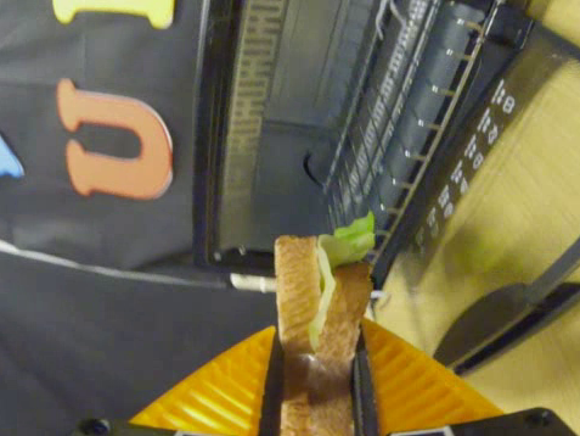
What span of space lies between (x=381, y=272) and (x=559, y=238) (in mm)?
188

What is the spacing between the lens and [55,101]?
0.681m

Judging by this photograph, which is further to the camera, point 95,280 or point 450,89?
point 95,280

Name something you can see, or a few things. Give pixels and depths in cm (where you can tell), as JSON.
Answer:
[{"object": "sandwich", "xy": [319, 305]}, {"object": "black toaster oven", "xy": [370, 55]}, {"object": "orange ribbed plate", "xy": [414, 391], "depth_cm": 9.4}]

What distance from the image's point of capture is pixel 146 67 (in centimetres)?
63.0

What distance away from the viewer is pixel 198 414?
86mm

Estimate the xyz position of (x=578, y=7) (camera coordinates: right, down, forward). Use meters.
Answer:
(0.160, -0.129, 0.141)

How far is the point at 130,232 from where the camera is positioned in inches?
35.12

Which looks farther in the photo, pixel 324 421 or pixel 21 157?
pixel 21 157

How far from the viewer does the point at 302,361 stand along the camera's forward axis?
0.127 meters

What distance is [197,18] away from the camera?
1.856ft

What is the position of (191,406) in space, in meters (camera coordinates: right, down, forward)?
(-0.027, 0.058, 0.090)

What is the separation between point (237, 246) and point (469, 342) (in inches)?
7.76

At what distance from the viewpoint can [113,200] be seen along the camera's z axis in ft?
2.741

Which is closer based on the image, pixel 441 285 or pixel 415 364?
pixel 415 364

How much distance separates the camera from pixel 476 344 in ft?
0.756

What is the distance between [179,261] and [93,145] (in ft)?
1.250

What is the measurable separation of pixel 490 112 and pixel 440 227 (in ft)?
0.366
